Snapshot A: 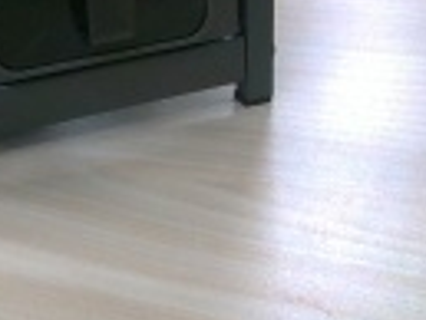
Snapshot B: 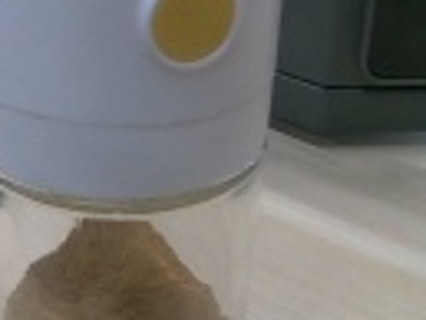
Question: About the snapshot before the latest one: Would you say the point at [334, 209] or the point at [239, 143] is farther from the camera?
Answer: The point at [239, 143]

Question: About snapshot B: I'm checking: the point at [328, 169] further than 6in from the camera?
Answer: Yes

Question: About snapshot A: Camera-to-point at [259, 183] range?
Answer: 7.3in

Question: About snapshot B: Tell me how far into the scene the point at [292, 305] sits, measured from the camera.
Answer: 6.5in

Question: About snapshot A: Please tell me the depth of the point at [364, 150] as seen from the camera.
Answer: 7.9in

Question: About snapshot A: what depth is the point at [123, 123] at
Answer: 8.6in

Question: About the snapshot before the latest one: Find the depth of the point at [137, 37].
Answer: 7.6in

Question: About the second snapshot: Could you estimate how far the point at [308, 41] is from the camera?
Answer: 8.2in

